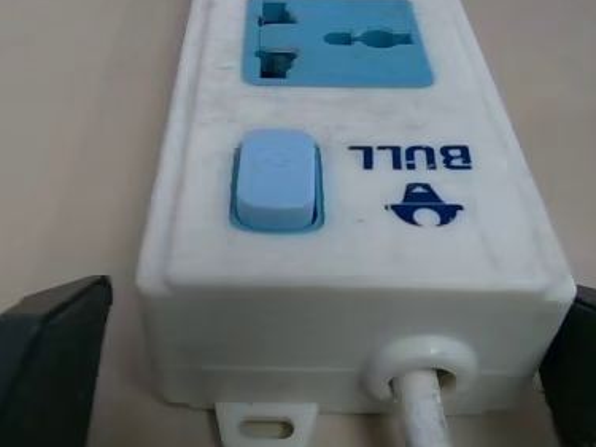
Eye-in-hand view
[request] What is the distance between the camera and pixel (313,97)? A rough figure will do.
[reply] 0.10 metres
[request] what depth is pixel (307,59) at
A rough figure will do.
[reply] 0.11 metres
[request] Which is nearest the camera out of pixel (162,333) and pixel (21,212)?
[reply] Pixel (162,333)
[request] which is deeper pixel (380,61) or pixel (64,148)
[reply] Pixel (64,148)
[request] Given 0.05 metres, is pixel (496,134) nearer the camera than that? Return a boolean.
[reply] False
